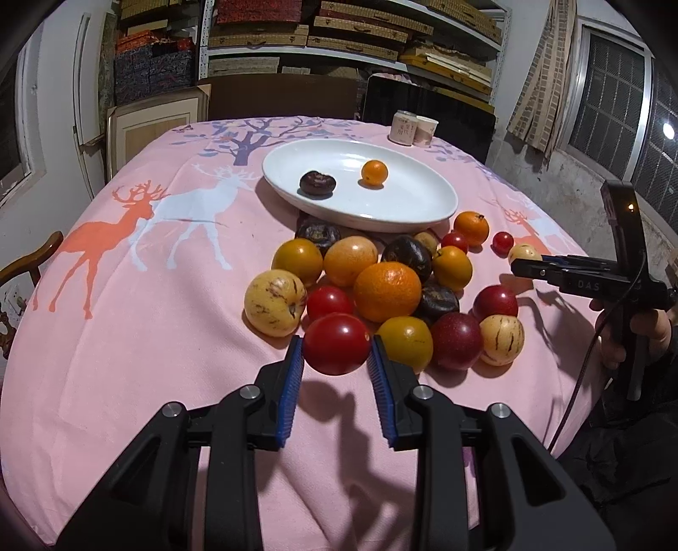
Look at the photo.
Prompt: Is the point at column 405, row 275 or is the point at column 177, row 92 the farther one from the camera?
Response: the point at column 177, row 92

Prompt: I want to know how far the point at column 224, row 124 is from the camera. Give it in inches.
Response: 22.2 inches

Prompt: Find the depth of the point at column 367, row 166. Give it in inches.
Response: 12.8 inches

Prompt: What's the camera's distance to the point at column 286, row 140 (inches)?
Response: 19.2 inches

Prompt: i need the depth for the point at column 388, row 83
Give it in inches.
Response: 44.5 inches

Prompt: How far is the point at column 367, row 166 from the point at column 473, row 304 (inches)?
Response: 9.0 inches

Prompt: How far apart are the point at column 286, row 140 and the point at column 388, row 83 in real space, point to point (inches)?
Response: 43.4 inches

